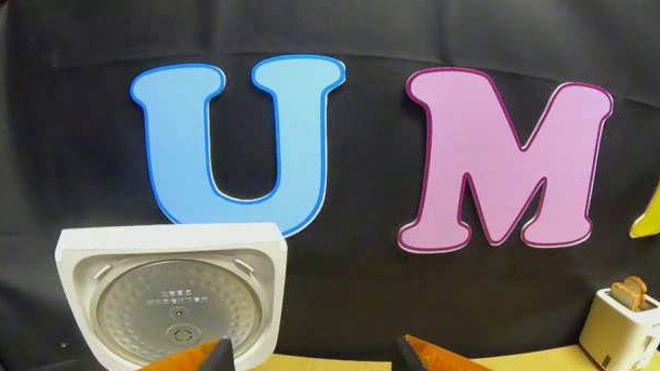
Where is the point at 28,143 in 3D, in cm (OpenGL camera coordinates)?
(-61.3, 10.1, -50.7)

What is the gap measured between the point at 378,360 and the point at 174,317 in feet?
1.527

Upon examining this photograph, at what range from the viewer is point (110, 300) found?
0.295 meters

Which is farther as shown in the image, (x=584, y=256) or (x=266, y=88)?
(x=584, y=256)

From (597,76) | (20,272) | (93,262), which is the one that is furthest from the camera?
(20,272)

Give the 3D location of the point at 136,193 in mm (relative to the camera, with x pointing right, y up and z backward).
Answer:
(-328, -14, -525)

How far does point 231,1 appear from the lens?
0.450 meters

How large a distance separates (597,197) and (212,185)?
668 mm

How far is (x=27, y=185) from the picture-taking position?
0.525m

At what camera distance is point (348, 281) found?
55.9 cm

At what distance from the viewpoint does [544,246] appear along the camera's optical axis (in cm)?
52.2

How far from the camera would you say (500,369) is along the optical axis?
592mm

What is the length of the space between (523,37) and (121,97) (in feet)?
2.157

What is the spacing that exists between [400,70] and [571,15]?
0.352 meters

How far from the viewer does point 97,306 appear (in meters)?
0.287

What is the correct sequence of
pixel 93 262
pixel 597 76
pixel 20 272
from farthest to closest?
pixel 20 272
pixel 597 76
pixel 93 262

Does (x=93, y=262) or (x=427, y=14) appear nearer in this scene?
(x=93, y=262)

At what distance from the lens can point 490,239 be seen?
1.718 ft

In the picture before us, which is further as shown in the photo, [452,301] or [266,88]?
[452,301]

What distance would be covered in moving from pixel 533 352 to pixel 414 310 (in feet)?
1.247

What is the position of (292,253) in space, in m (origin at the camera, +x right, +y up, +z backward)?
(-0.059, -0.125, -0.545)

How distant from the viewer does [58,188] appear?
20.87 inches

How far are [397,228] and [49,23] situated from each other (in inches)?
31.83
